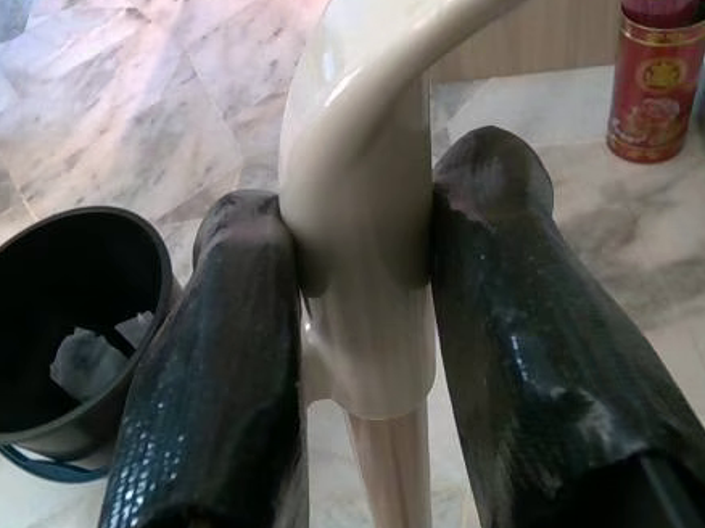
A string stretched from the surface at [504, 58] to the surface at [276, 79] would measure 43 cm.
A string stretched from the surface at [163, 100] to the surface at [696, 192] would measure 97 cm.
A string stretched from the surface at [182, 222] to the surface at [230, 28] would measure 54 cm.
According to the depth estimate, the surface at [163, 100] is 131 cm from the camera.
